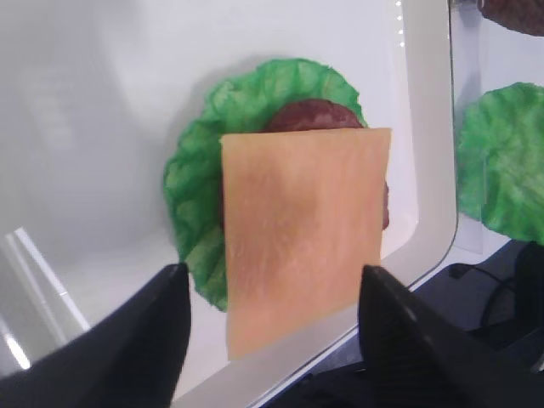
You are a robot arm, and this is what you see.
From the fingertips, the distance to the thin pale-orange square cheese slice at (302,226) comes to 5 centimeters.
